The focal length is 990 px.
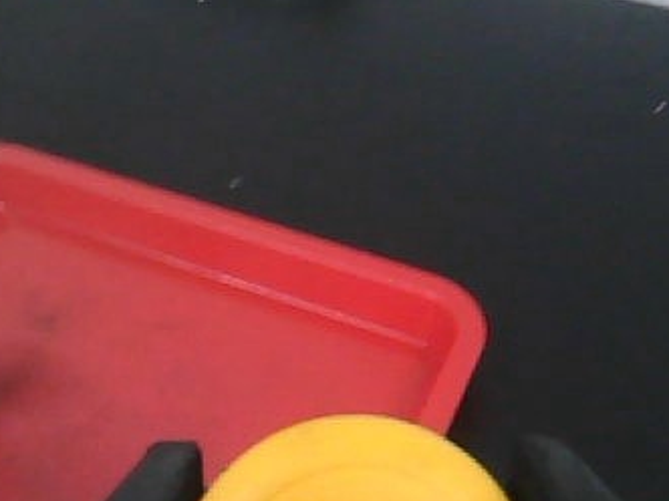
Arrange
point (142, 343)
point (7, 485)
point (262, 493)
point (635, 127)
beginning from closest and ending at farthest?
point (262, 493) < point (7, 485) < point (142, 343) < point (635, 127)

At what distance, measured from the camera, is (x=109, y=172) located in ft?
2.049

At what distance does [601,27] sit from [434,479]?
0.681 metres

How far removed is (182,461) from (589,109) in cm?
59.8

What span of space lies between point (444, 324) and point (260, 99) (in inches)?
9.68

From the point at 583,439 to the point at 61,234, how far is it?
315 millimetres

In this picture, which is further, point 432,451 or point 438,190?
point 438,190

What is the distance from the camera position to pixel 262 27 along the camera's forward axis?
73.9cm

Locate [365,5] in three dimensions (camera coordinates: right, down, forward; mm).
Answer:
(24, -187, 759)

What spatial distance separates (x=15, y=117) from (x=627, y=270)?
1.322 ft

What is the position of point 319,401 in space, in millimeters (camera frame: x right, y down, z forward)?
(-8, 76, 500)

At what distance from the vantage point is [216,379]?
51.1 centimetres

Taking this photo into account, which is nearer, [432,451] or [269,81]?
[432,451]

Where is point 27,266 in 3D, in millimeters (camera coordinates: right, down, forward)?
(-173, 9, 568)

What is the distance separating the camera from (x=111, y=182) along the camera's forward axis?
0.572 metres

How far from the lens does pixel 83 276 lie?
56.1 cm

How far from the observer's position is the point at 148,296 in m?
0.550

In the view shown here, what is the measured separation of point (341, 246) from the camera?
577 millimetres

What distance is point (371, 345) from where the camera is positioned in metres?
0.525

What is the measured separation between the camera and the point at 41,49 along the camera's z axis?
2.365 ft

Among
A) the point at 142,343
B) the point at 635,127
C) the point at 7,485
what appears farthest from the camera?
the point at 635,127

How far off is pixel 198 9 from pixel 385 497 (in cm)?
69.2

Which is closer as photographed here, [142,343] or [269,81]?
[142,343]
